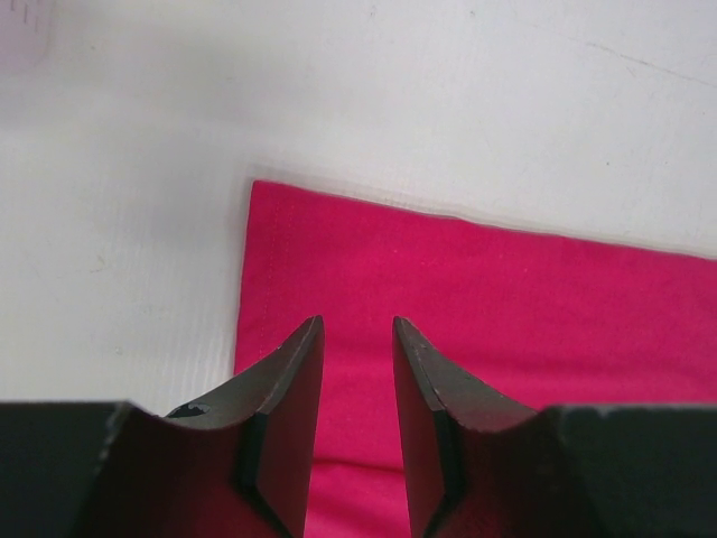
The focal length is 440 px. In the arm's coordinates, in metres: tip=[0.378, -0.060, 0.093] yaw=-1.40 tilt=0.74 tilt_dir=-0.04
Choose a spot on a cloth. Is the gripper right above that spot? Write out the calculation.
Cloth: pixel (556, 319)
Where the gripper would land: (328, 284)
Offset right in the picture ≈ 0.132 m
Offset up in the picture ≈ -0.025 m
Picture right, in the arm's axes = (cos(yaw), sin(yaw)) = (cos(-1.40), sin(-1.40)) = (0.170, -0.985)
Picture up, in the arm's axes = (-sin(yaw), cos(yaw)) = (0.985, 0.170)
Move = offset right × picture right + offset up × picture up = 0.132 × (0.170, -0.985) + (-0.025) × (0.985, 0.170) = (-0.002, -0.134) m
Target = tip + move = (0.378, -0.060) + (-0.002, -0.134) = (0.376, -0.194) m
Length of the move = √((-0.002)² + (-0.134)²) = 0.134 m
Lined up (within 0.02 m)? 0.134 ≥ 0.02, so no
